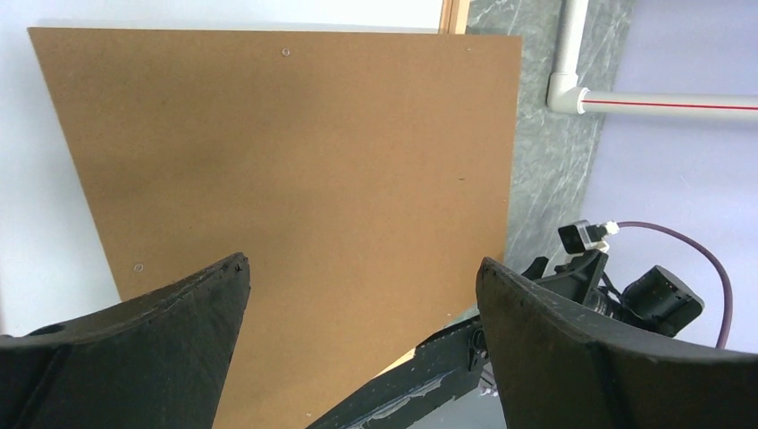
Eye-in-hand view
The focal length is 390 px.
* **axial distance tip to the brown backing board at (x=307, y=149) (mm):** 125
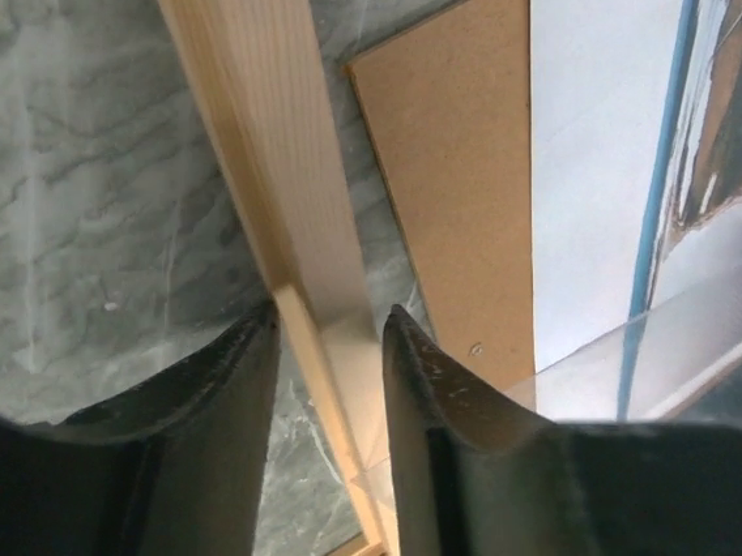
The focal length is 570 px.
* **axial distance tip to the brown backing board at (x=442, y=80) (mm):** 33
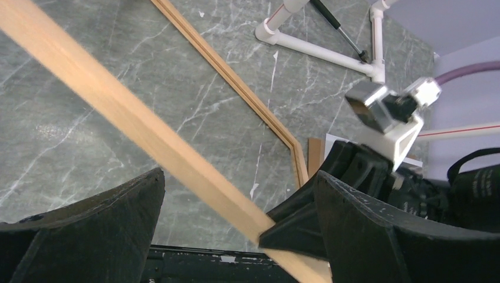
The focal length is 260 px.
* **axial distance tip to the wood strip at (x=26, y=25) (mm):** 95
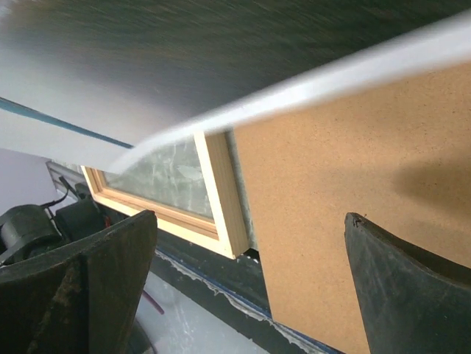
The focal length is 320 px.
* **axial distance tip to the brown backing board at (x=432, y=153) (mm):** 19
